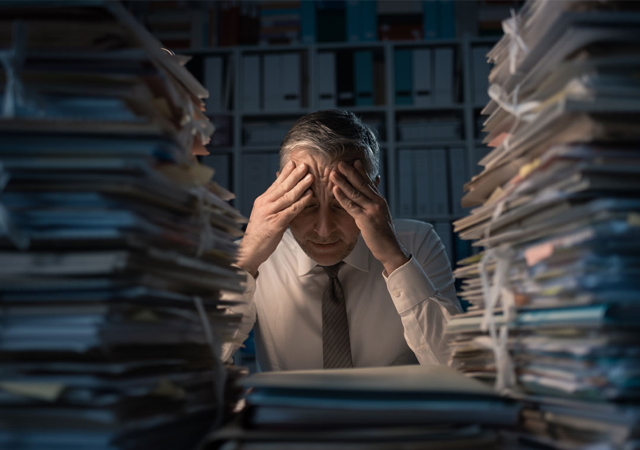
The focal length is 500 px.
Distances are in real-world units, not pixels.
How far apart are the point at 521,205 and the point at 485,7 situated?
323cm

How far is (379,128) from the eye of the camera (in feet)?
10.6

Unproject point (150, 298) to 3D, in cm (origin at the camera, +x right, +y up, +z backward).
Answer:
(-15, -6, -43)

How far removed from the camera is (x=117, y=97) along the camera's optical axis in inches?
16.8

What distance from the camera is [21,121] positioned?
0.41 metres

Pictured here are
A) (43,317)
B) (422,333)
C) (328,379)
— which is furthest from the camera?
(422,333)

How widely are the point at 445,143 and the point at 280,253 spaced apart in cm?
159

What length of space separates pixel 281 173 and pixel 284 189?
0.07 metres

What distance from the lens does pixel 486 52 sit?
3.05m

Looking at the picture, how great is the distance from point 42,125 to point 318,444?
1.12 ft

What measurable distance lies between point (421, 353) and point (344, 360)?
41 cm

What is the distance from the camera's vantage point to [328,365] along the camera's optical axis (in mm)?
1607

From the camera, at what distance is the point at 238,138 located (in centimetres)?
320

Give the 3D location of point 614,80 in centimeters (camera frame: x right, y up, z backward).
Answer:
(24, 12, -41)

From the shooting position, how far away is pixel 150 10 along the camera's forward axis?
338 cm

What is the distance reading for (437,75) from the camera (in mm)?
3156

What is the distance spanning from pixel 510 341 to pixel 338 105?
113 inches

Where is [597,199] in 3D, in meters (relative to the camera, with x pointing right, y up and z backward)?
(0.22, 0.02, -0.40)

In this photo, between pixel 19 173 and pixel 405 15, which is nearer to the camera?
pixel 19 173

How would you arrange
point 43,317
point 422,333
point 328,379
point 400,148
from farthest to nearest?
point 400,148
point 422,333
point 328,379
point 43,317

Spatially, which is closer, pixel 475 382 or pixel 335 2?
pixel 475 382

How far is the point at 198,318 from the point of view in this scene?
50cm

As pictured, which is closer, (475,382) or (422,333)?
(475,382)
